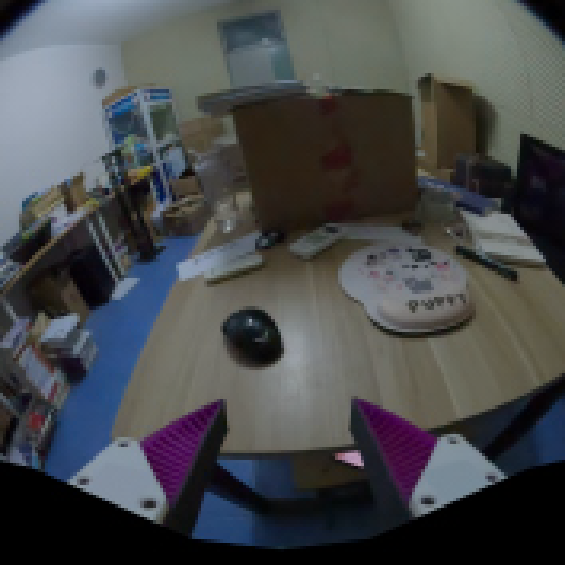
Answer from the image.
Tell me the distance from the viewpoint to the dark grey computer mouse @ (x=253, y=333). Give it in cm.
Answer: ~35.4cm
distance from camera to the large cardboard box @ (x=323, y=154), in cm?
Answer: ~56.3cm
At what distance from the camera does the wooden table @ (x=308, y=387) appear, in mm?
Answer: ~305mm
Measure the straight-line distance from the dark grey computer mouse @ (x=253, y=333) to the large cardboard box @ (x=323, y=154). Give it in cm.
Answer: ~42.4cm
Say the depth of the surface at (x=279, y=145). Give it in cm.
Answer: ~54.4cm
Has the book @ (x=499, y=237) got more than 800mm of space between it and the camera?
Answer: No
